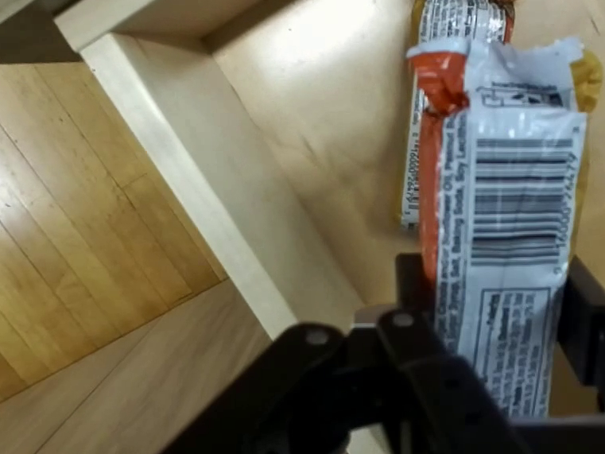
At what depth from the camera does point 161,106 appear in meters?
0.20

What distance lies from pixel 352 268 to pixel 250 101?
9.8 cm

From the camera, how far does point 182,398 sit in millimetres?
568

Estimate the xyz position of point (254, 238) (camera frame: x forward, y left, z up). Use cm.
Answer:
(21.7, 1.7, -0.4)

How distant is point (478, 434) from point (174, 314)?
936mm

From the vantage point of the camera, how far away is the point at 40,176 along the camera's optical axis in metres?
1.10

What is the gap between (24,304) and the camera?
1.19 meters

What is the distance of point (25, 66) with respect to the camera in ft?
3.44

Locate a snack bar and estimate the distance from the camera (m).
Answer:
(523, 203), 0.133 m

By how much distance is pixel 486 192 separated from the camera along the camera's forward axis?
0.13 m

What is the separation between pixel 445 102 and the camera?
5.31 inches

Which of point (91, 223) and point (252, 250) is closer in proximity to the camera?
point (252, 250)

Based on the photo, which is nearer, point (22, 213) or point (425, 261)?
point (425, 261)

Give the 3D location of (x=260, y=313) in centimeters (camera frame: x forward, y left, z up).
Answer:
(21.6, 1.5, -3.2)

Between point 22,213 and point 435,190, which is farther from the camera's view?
point 22,213

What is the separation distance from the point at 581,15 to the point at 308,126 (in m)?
0.14

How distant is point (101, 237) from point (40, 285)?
160 mm

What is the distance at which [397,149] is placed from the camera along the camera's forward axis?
0.28 meters
